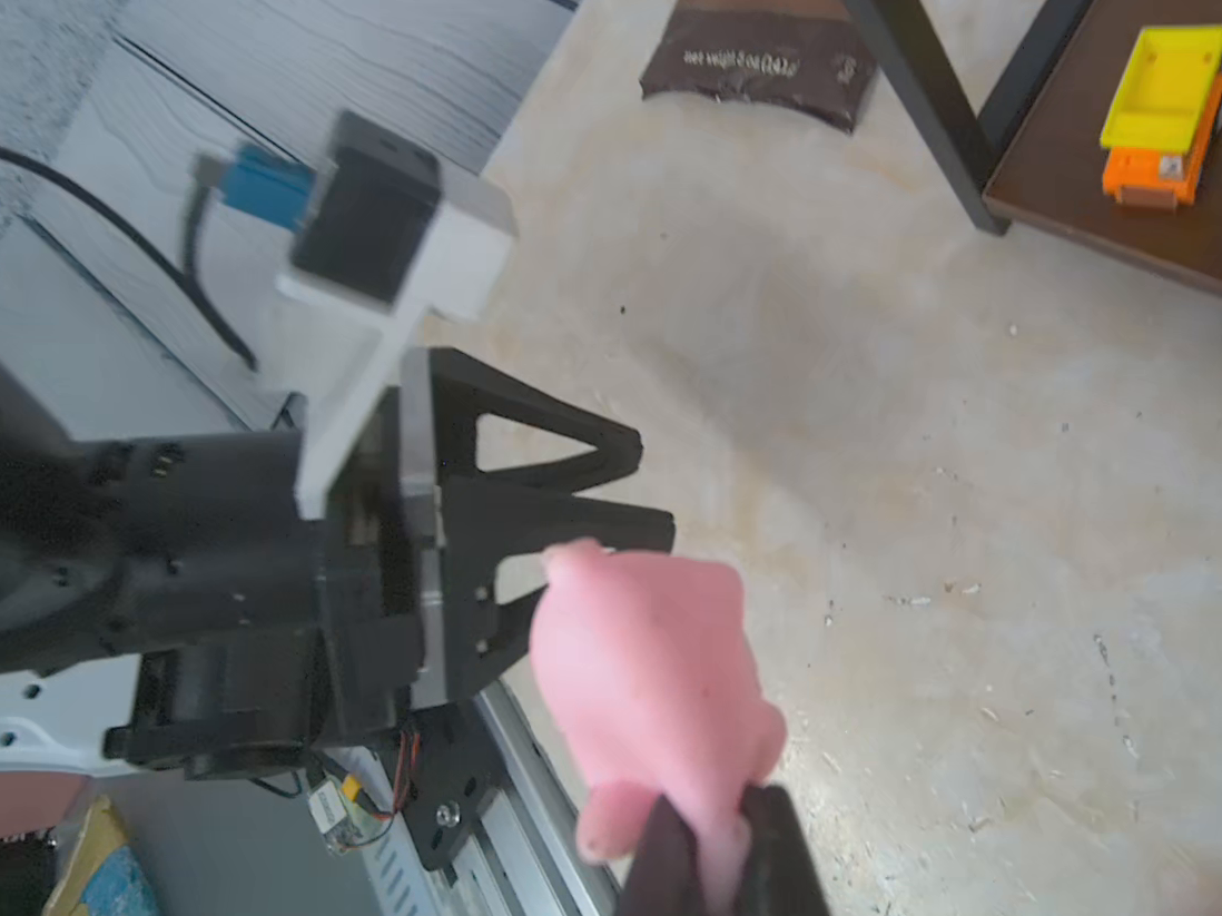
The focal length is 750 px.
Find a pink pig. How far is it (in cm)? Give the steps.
Position in the image: (642, 660)
Opposite edges: (573, 755), (770, 705)
Size in pixels = √((770 − 573)² + (755 − 705)²) = 203 px
Physical size ≈ 2.6 cm
Distance = focal length × physical size / size in pixels = 750 × 2.6 / 203 = 9.6 cm
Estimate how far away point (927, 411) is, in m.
0.329
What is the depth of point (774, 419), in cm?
37.3
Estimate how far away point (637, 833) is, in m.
0.087
